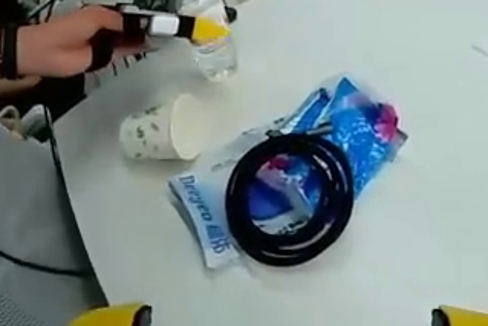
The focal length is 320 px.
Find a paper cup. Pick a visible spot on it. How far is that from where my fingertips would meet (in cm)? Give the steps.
Where the fingertips would meet: at (309, 288), depth ~ 12.8 cm
Paper cup: at (170, 130), depth ~ 31.2 cm
Ahead = object depth - fingertip depth = 31.2 - 12.8 = 18.4 cm
Right of the fingertips ~ -12.4 cm
Down from the fingertips ~ -8.2 cm
Distance = sqrt(ahead**2 + right**2 + down**2) = sqrt(18.4**2 + (-12.4)**2 + (-8.2)**2) = 23.7 cm
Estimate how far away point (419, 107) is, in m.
0.349
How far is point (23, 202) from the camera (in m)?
0.293
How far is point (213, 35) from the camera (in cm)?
36.7
